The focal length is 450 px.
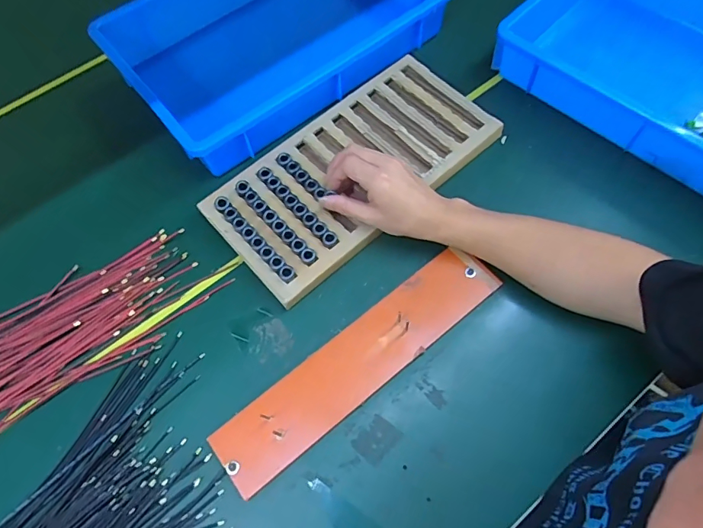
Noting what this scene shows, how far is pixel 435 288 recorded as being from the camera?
0.496 meters

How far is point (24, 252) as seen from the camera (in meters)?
0.563

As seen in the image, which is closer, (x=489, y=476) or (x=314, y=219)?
(x=489, y=476)

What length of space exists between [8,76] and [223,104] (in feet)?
0.900

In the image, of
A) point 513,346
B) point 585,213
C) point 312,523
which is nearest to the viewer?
point 312,523

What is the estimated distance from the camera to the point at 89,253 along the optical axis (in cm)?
57.2

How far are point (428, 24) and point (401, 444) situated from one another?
1.709 feet

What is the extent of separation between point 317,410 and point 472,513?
0.565 feet

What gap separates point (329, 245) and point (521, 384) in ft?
0.817

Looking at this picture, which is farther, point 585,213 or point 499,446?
point 585,213

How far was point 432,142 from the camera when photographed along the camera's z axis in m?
0.566

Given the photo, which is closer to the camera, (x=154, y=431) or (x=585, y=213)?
(x=154, y=431)

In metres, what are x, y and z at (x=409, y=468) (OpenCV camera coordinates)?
(0.057, 0.198, 0.439)

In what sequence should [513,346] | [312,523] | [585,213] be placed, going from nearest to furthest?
[312,523], [513,346], [585,213]

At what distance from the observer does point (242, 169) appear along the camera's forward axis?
0.575 metres

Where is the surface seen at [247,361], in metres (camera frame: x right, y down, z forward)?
(-0.112, 0.105, 0.489)

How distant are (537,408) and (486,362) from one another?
0.209 feet

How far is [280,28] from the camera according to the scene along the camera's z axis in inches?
28.41

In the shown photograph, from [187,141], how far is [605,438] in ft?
1.754

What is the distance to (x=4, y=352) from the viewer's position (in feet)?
1.616

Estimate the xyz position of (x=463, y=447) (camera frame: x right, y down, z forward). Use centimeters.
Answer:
(11.0, 18.0, 44.4)

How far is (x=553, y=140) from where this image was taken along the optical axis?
22.76 inches

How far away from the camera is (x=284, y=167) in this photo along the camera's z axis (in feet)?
1.804
